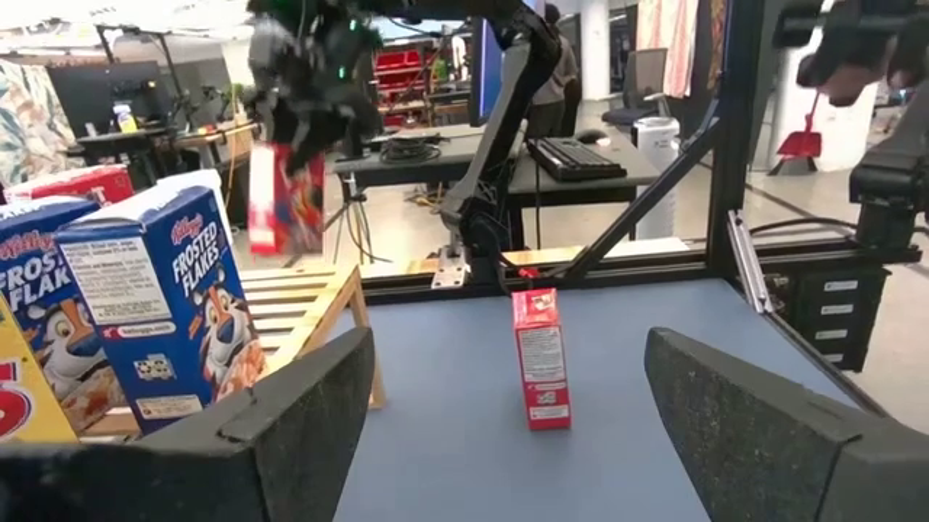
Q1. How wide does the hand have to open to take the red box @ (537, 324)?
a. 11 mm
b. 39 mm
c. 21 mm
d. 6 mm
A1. b

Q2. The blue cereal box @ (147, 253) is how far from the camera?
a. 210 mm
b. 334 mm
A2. a

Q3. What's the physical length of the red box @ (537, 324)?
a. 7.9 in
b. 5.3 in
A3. b

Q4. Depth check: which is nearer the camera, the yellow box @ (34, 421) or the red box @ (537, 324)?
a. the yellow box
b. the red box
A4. a

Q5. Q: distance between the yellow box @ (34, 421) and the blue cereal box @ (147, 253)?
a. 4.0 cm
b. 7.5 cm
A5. b

